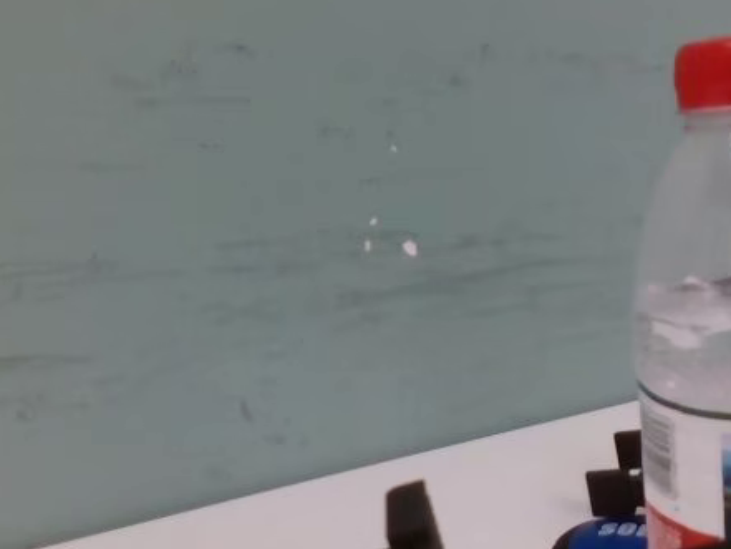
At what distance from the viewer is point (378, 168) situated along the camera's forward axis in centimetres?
55.0

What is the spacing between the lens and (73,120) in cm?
48.4

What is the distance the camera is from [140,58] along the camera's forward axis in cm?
49.1

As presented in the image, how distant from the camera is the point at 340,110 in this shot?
1.758 ft

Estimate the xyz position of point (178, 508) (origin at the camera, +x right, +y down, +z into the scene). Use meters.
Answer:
(-0.100, 0.125, 0.538)

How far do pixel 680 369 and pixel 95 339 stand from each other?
1.048 ft

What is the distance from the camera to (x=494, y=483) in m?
0.54

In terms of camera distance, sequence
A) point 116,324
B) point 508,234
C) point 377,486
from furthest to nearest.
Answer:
1. point 508,234
2. point 377,486
3. point 116,324

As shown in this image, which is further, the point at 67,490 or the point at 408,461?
the point at 408,461

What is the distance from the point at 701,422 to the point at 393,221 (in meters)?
0.30

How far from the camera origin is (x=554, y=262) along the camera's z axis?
606mm

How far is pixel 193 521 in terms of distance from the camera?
0.52 meters

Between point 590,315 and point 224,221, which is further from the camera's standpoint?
point 590,315

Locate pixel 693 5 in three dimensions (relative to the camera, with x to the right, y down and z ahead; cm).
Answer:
(20.3, -16.6, 61.4)

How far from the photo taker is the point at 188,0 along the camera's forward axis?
0.49 m

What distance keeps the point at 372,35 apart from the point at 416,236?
0.11 metres

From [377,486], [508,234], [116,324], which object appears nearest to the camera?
[116,324]

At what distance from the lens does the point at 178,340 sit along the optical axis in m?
0.52

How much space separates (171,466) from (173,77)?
0.665ft

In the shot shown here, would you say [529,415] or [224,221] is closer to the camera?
[224,221]

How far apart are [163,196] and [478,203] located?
182 millimetres

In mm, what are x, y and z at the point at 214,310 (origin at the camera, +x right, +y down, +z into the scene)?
(-79, 19, 527)

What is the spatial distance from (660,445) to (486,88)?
32.1cm
